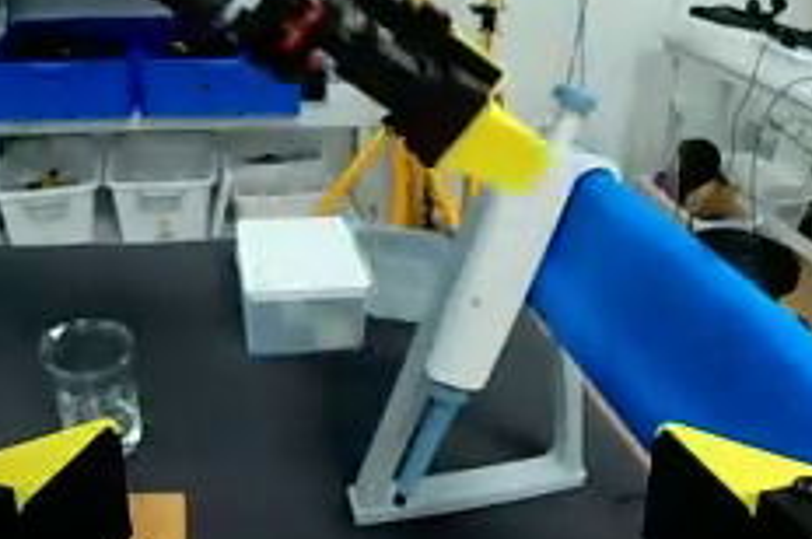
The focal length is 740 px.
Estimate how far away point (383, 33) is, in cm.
21.7
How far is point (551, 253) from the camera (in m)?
0.318
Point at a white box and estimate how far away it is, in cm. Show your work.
Position in the image: (302, 281)
Edge pixels: (242, 290), (367, 281)
Apparent size = √((367 − 242)² + (290 − 281)²) = 125 px
Real size ≈ 10.3 cm
Distance from the camera = focal length × real size ÷ apparent size = 740 × 10.3 ÷ 125 = 61.0 cm
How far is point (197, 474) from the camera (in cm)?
46.8
